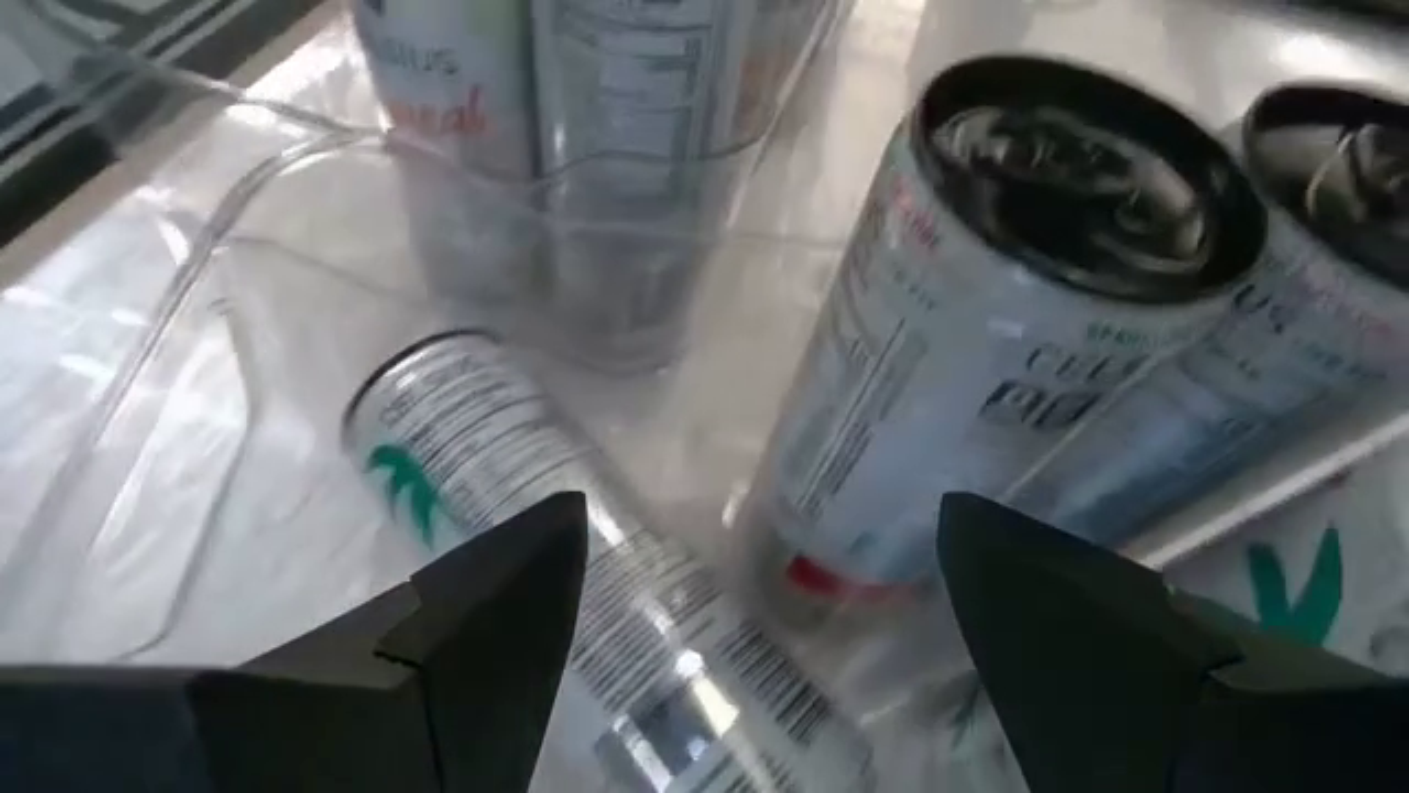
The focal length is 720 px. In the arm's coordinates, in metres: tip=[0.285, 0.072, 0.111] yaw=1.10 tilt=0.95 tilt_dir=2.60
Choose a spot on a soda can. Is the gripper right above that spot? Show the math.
Soda can: pixel (1053, 250)
Spot straight below the gripper: (728, 648)
Gap right in the image ≈ 0.035 m
Gap up in the image ≈ 0.028 m
Image right, in the arm's axes = (cos(yaw), sin(yaw)) = (cos(1.10), sin(1.10)) = (0.454, 0.891)
Image up, in the arm's axes = (-sin(yaw), cos(yaw)) = (-0.891, 0.454)
Move = gap right × image right + gap up × image up = 0.035 × (0.454, 0.891) + 0.028 × (-0.891, 0.454) = (-0.009, 0.044) m
Goal = tip + move = (0.285, 0.072) + (-0.009, 0.044) = (0.276, 0.116) m
Distance to move = √((-0.009)² + 0.044²) = 0.045 m
Lined up (within 0.02 m)? 0.045 ≥ 0.02, so no
